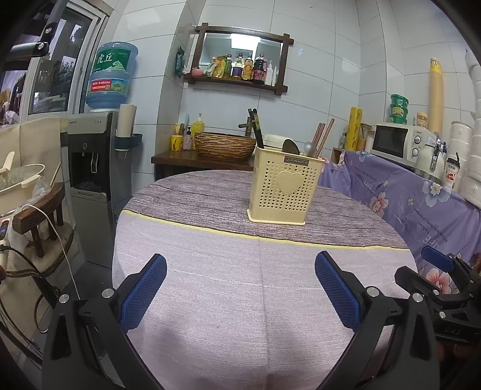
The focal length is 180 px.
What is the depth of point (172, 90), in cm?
98.2
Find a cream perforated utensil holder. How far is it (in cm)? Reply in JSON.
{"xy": [284, 189], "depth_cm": 36.7}
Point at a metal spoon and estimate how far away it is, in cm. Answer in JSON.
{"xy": [310, 147], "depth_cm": 39.0}
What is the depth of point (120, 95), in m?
0.70
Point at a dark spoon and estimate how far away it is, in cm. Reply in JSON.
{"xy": [290, 147], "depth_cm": 38.1}
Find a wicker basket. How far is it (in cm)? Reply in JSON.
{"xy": [223, 144], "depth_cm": 95.2}
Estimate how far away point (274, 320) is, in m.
0.17
